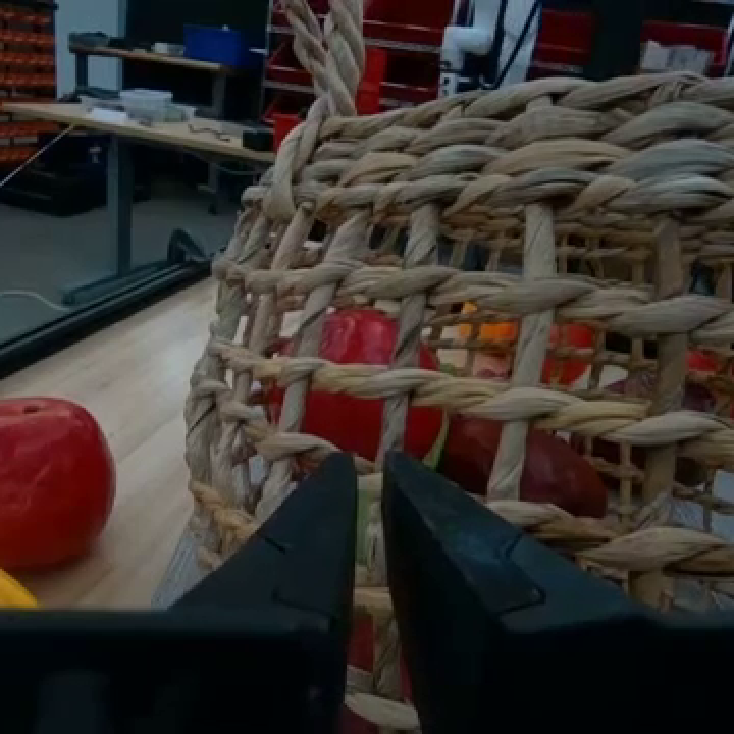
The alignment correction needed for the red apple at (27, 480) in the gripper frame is 142 mm to the left and 91 mm down.
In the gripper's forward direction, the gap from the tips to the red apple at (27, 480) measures 165 mm.
